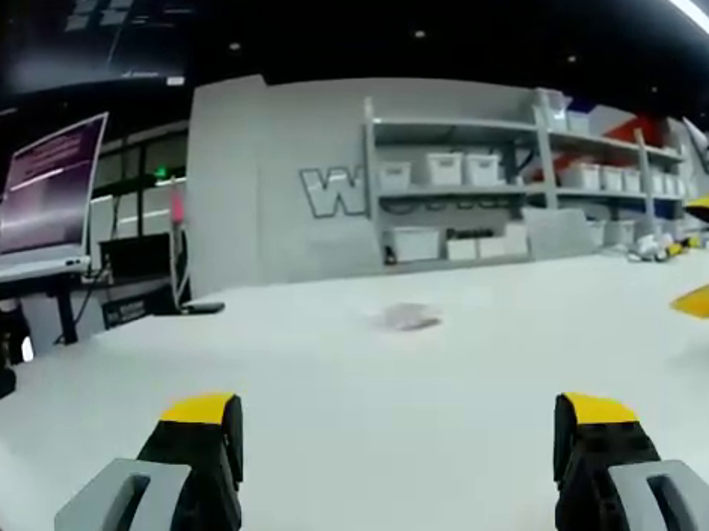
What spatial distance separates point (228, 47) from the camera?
90.15 inches

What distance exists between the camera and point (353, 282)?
110.5 cm

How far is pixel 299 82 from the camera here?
2.870 m

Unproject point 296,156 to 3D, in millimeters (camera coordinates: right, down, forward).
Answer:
(-566, -1019, 2874)

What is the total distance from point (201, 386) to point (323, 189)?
109.62 inches

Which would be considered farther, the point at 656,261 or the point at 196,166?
the point at 196,166

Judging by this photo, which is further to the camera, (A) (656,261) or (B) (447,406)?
(A) (656,261)

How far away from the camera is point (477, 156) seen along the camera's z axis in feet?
7.519

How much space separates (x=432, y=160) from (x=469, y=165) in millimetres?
320

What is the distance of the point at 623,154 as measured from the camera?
2683 mm

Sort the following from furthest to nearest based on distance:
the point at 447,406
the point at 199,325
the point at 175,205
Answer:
the point at 175,205, the point at 199,325, the point at 447,406

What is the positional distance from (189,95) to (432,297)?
3549 mm

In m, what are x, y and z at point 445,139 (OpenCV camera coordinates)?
(0.818, -1.165, 2.711)

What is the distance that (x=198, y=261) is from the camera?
266.2cm

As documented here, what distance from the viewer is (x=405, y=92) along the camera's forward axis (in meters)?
2.946

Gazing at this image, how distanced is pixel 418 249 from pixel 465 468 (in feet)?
8.234

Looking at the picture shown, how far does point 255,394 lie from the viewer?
25.0 cm
